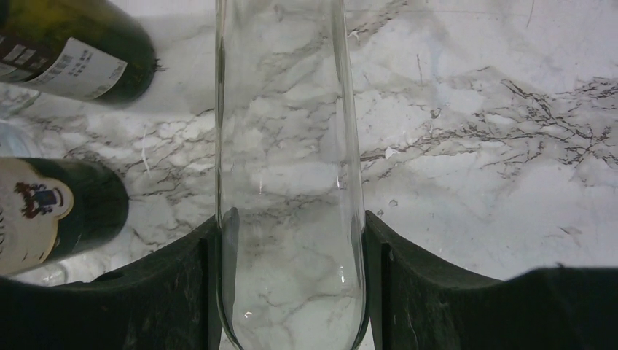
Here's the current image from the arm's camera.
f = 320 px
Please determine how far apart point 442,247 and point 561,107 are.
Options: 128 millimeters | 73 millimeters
128 millimeters
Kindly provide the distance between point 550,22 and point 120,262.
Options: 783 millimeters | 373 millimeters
373 millimeters
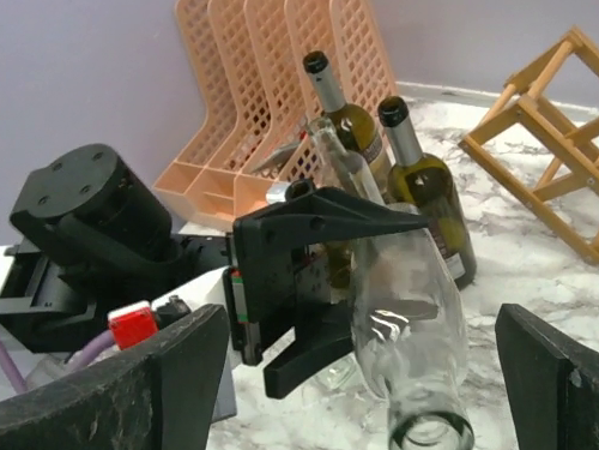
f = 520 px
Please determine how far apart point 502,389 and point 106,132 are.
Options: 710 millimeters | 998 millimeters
710 millimeters
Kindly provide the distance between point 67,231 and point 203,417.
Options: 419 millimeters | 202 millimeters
202 millimeters
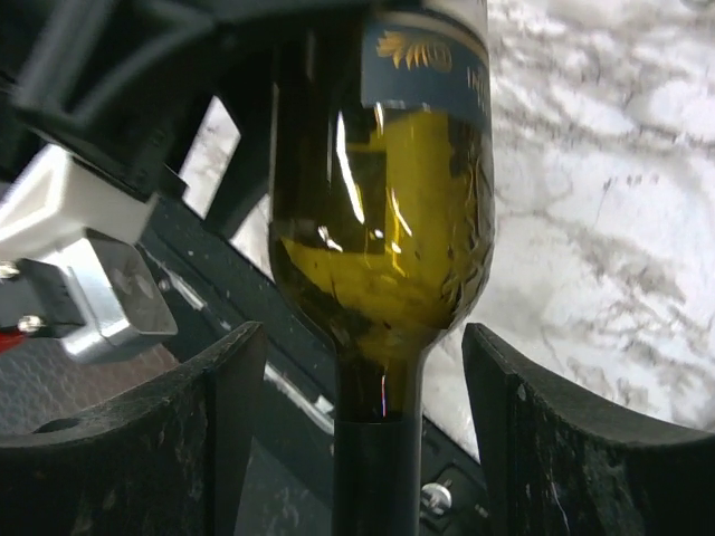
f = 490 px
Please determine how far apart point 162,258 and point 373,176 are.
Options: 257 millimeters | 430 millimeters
430 millimeters
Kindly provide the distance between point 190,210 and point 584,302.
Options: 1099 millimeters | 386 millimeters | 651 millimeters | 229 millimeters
386 millimeters
